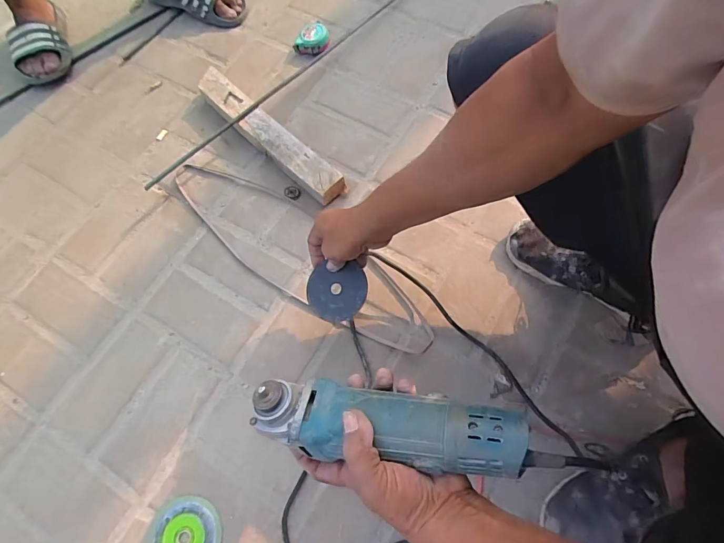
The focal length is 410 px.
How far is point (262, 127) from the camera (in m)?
0.78
